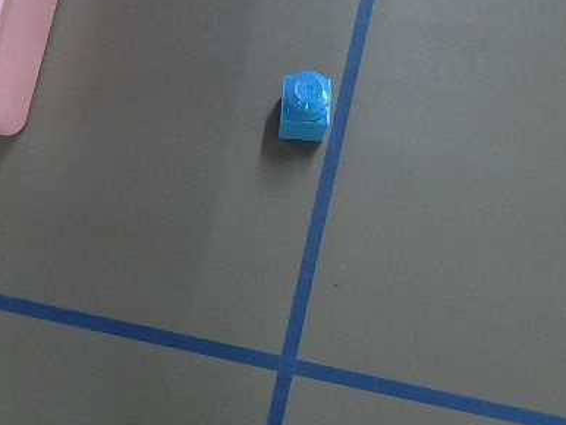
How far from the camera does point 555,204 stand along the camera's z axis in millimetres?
467

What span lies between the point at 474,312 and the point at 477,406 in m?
0.060

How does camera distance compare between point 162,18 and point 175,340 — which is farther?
point 162,18

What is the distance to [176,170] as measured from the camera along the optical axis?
17.99 inches

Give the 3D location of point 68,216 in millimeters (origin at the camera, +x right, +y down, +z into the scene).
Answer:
(-142, 2, 448)

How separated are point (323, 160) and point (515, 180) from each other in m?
0.133

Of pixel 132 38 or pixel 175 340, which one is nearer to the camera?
pixel 175 340

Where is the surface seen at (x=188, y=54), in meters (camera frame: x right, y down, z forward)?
(-0.066, -0.110, 0.471)

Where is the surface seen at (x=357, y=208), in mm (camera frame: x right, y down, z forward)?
(50, -3, 459)

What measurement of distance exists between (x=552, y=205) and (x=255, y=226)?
0.204m

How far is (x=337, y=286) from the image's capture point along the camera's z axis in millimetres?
450

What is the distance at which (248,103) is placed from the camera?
0.467m

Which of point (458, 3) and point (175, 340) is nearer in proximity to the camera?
point (175, 340)

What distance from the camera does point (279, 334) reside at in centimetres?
44.3

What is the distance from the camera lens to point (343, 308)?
1.469 ft

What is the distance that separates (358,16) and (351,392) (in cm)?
25.9

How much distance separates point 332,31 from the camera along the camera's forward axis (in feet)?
1.573

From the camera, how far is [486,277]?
456 millimetres

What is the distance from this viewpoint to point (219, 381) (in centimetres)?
43.6

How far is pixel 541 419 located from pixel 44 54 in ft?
1.353
